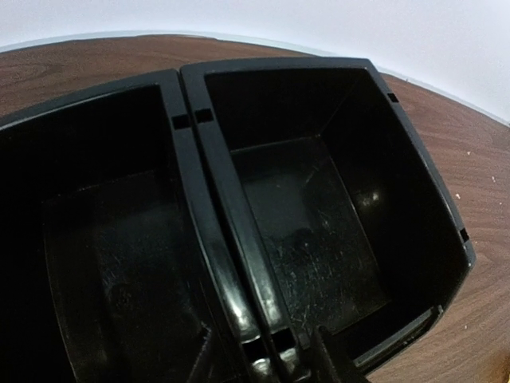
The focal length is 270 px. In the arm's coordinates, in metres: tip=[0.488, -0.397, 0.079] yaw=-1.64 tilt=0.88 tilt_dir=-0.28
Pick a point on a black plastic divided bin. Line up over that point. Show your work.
Black plastic divided bin: pixel (237, 219)
Going straight down, the gripper lands at: (264, 338)
Gap right in the image ~ -0.015 m
Gap up in the image ~ 0.041 m
Image right, in the arm's axes = (cos(yaw), sin(yaw)) = (cos(-1.64), sin(-1.64)) = (-0.069, -0.998)
Image up, in the arm's axes = (-sin(yaw), cos(yaw)) = (0.998, -0.069)
Move = gap right * image right + gap up * image up = -0.015 * (-0.069, -0.998) + 0.041 * (0.998, -0.069) = (0.042, 0.012) m
Target = tip + move = (0.488, -0.397) + (0.042, 0.012) = (0.530, -0.385) m
Distance to move = sqrt(0.042**2 + 0.012**2) = 0.044 m
Lined up before moving (within 0.02 m)? 0.044 >= 0.02, so no
